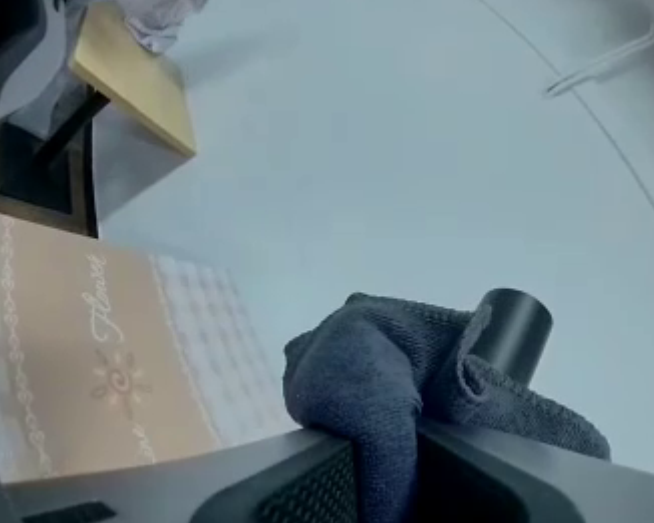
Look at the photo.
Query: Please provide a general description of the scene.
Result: A gripper at the lower edge of the view holds a bunched dark grey cloth, with a black cylindrical object just beside it. To the left is a tan and white patterned covering, and a pale yellow board and other partly visible items appear in the upper left corner. A thin white object extends in from the upper right.
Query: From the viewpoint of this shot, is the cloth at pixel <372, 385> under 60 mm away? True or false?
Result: False.
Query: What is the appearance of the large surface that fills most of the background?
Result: It is a smooth, pale bluish-white surface with a thin dark line across its upper right part.
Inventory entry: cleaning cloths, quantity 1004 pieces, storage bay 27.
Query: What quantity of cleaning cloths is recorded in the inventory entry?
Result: 1004 pieces
